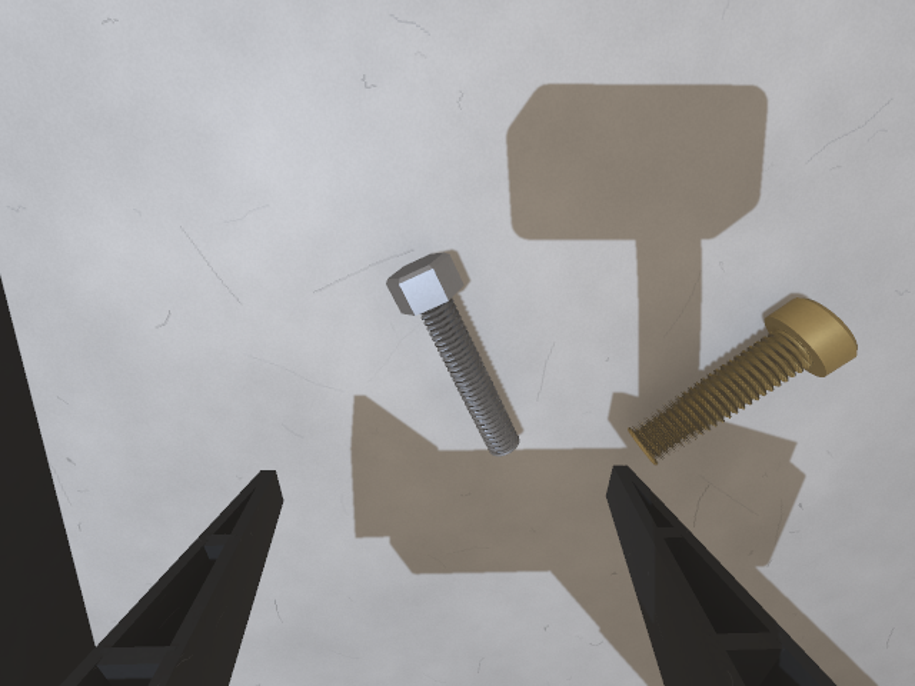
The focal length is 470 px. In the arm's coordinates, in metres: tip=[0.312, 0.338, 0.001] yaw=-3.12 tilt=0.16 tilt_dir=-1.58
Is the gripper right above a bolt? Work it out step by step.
Bolt: at (453, 343)
Where the gripper would land: (444, 384)
Offset right in the picture ≈ 0.003 m
Offset up in the picture ≈ 0.022 m
Picture right, in the arm's axes = (cos(yaw), sin(yaw)) = (cos(-3.12), sin(-3.12)) = (-1.000, -0.022)
Picture up, in the arm's axes = (-sin(yaw), cos(yaw)) = (0.022, -1.000)
Move = offset right × picture right + offset up × picture up = 0.003 × (-1.000, -0.022) + 0.022 × (0.022, -1.000) = (-0.003, -0.022) m
Goal = tip + move = (0.312, 0.338) + (-0.003, -0.022) = (0.309, 0.316) m
Length of the move = √((-0.003)² + (-0.022)²) = 0.022 m
Lined up (within 0.02 m)? 0.022 ≥ 0.02, so no
